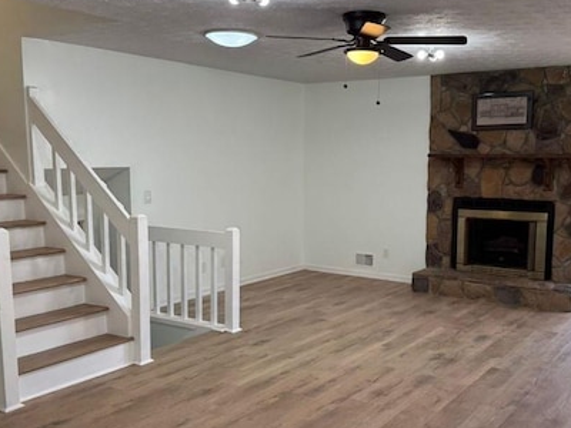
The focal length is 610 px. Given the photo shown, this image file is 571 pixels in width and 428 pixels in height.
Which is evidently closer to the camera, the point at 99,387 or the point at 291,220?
the point at 99,387

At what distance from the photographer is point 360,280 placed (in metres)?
7.39

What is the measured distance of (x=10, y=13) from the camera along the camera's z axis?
497 centimetres

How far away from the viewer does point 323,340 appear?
16.3 ft

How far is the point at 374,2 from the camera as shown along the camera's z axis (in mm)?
3578

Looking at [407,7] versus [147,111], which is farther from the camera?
[147,111]

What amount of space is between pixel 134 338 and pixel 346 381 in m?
1.53

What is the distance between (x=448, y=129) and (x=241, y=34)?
326 cm

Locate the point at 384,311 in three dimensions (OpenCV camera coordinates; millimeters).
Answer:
(961, 945, 5867)

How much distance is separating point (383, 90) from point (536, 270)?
269cm

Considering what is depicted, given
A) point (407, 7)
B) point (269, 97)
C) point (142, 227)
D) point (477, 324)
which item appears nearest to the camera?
point (407, 7)

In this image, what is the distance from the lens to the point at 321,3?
3.64 metres

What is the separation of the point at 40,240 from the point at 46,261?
27 cm

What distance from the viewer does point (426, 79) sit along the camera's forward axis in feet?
22.6

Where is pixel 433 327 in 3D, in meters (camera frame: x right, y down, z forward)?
(1.30, 1.00, 5.30)

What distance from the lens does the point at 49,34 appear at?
4871mm

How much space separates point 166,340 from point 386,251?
295 cm

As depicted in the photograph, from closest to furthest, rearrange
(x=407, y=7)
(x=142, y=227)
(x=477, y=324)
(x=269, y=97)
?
(x=407, y=7), (x=142, y=227), (x=477, y=324), (x=269, y=97)

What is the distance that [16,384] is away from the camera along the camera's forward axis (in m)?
3.67

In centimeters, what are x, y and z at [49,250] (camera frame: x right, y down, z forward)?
(-178, 28, 477)

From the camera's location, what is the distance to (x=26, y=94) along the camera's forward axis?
495cm

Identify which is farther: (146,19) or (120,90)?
(120,90)

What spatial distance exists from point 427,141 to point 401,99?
595 millimetres
